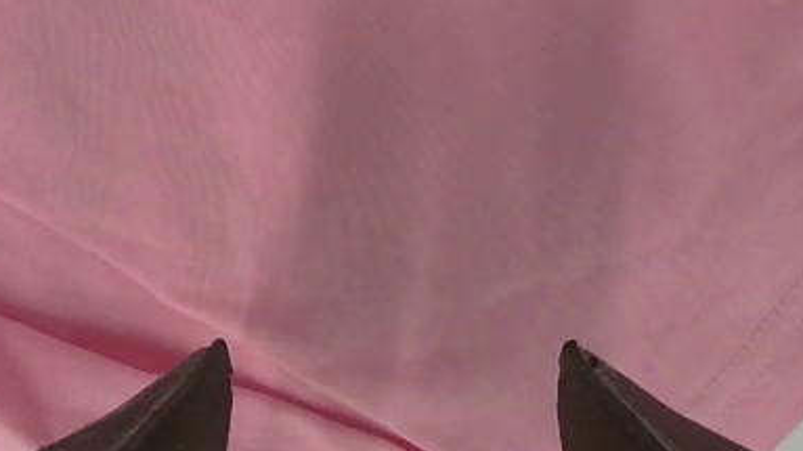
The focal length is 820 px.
In this image, is the pink cloth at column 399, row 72 less than 12 centimeters from the tips of the fingers? Yep.
